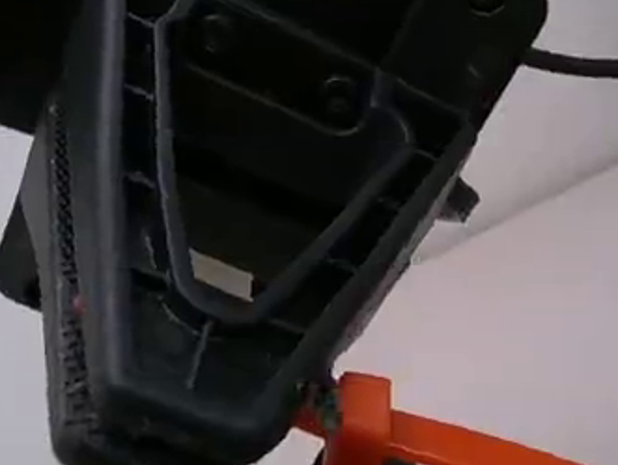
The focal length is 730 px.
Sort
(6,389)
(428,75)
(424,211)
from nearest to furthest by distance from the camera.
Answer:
1. (424,211)
2. (428,75)
3. (6,389)

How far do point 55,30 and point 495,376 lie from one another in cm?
65.6

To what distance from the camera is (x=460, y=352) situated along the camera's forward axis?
79.8 centimetres

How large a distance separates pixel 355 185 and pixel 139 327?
56mm

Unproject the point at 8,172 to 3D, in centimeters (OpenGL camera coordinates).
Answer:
(-31.0, 6.2, -77.5)

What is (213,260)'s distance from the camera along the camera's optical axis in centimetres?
12.6

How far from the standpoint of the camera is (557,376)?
67.8 cm

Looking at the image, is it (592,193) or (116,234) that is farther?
(592,193)

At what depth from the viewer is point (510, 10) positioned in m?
0.118

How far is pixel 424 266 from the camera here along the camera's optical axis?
39.52 inches

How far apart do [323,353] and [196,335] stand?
0.014 metres

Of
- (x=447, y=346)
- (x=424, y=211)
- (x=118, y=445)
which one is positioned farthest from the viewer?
(x=447, y=346)

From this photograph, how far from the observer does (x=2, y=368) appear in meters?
0.634

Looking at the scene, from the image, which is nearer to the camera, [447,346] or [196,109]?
[196,109]

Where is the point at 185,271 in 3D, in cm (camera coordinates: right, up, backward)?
(-1.1, -0.4, -6.8)

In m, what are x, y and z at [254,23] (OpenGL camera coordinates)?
(-0.008, 0.032, -0.111)

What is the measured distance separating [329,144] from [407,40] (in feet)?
0.082

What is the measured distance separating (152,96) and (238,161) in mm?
26

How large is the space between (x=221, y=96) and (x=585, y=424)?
590mm

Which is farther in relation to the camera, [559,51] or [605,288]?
[559,51]

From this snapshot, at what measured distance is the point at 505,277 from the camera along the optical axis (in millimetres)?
871

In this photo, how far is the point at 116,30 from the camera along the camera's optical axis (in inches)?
3.58

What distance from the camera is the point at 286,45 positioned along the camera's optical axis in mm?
112
